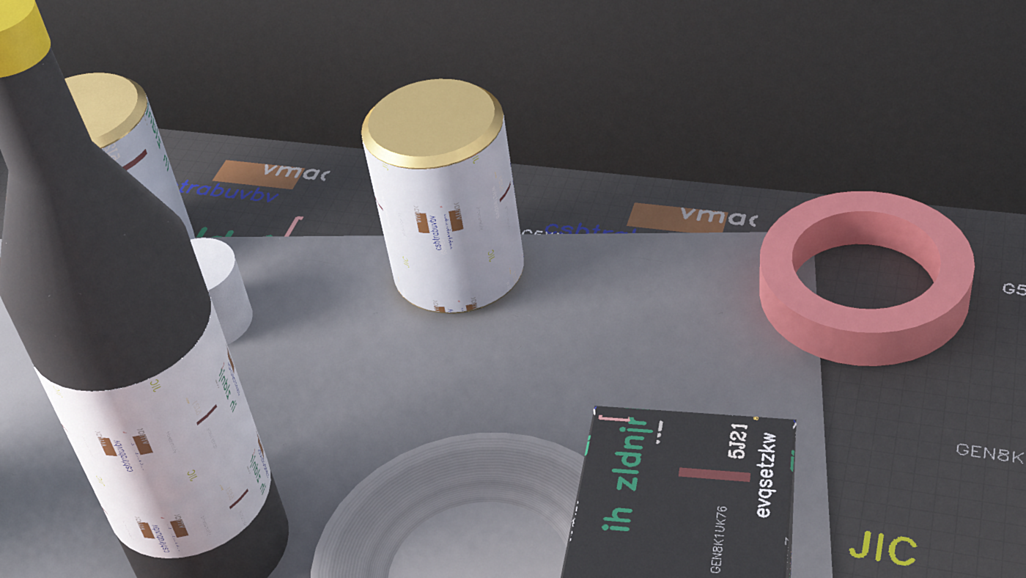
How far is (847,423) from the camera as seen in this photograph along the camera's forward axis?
0.717 meters

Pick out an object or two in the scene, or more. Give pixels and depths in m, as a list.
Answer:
- bottle (126, 336): 0.558 m

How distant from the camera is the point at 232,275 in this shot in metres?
0.786

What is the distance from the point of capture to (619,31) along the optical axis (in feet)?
3.698

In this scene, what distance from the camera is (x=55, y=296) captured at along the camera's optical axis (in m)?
0.546

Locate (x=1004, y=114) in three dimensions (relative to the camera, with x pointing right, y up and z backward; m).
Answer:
(0.365, 0.130, -1.079)

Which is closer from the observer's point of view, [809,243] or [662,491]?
[662,491]

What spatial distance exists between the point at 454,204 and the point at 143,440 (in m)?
0.219

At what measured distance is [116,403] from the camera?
57.9 centimetres

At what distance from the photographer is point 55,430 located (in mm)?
770

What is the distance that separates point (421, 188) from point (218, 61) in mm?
592

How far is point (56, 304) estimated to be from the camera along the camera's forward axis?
547 mm

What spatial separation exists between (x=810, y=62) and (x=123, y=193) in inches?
26.57

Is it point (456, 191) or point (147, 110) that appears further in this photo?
point (147, 110)

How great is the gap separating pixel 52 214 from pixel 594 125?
71.3 cm

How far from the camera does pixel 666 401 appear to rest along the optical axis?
0.737 metres

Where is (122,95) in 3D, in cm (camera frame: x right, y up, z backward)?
(-21.4, 10.6, -79.5)

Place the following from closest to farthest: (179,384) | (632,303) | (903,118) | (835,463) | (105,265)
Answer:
(105,265) → (179,384) → (835,463) → (632,303) → (903,118)
